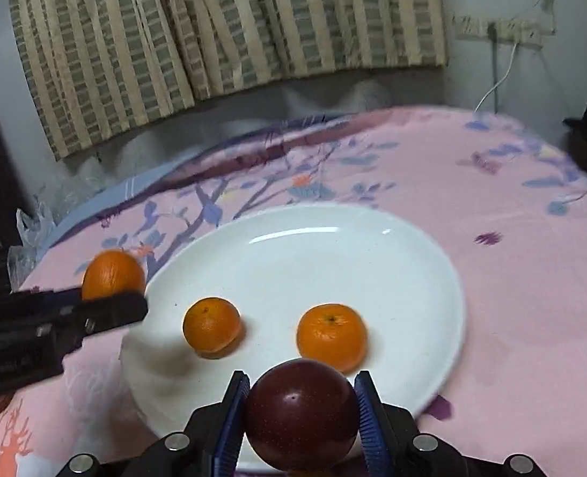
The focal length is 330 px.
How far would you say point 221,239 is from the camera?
32.7 centimetres

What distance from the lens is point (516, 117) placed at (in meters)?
0.916

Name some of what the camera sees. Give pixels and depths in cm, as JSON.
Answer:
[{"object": "pink cloth", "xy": [569, 334], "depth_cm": 17.1}, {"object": "dark red plum", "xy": [300, 414], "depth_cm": 9.0}]

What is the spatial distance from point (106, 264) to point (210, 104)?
1010 mm

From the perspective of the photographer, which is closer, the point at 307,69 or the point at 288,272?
the point at 288,272

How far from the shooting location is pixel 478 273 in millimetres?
245

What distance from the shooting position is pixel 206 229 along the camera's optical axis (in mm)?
412

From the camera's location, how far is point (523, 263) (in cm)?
23.9

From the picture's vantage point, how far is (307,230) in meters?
0.324

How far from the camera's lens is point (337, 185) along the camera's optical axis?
423 millimetres

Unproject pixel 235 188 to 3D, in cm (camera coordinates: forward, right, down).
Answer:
(47.4, -8.3, -7.5)

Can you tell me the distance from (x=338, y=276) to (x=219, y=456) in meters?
0.220

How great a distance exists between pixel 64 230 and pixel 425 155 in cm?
63.9

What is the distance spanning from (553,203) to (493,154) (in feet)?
0.558

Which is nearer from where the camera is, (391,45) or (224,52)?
(391,45)

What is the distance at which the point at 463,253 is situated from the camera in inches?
10.62

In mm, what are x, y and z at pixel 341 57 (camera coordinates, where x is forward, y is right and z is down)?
(879, 136, -551)

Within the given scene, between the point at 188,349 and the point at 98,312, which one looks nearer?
the point at 98,312
